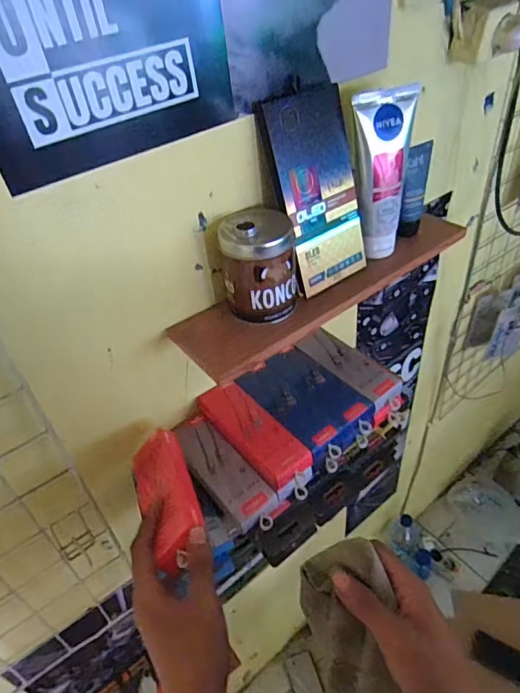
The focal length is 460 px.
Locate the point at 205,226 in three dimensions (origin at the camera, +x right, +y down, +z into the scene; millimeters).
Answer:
(-55, -121, 468)

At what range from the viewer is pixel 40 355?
0.41 meters

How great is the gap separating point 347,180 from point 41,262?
1.043ft

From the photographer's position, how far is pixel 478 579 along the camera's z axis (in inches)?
56.27

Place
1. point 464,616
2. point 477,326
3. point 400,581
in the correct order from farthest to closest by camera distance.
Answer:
point 464,616
point 477,326
point 400,581

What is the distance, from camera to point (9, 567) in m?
0.50

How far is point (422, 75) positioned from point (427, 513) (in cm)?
139.5

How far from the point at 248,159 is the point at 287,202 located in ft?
0.19

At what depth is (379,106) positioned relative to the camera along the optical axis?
1.542ft

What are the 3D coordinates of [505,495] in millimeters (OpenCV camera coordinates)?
(811, 491, 1533)

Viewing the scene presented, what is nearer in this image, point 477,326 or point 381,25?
point 381,25

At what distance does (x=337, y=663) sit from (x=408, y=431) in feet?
2.74

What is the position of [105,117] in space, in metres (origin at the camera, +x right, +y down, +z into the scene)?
(-0.120, -0.178, 0.360)

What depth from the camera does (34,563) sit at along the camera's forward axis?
1.689 feet

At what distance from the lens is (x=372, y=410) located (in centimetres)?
55.3

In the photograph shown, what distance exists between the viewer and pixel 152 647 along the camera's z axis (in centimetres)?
37.5

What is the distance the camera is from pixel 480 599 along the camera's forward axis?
1.39m

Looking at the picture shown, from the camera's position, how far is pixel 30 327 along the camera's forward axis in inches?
15.43

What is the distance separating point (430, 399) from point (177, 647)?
88.9cm

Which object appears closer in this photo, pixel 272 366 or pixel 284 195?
pixel 284 195

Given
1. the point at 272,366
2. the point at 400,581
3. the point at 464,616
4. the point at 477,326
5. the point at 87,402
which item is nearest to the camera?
the point at 400,581

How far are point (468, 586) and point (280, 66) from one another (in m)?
1.53
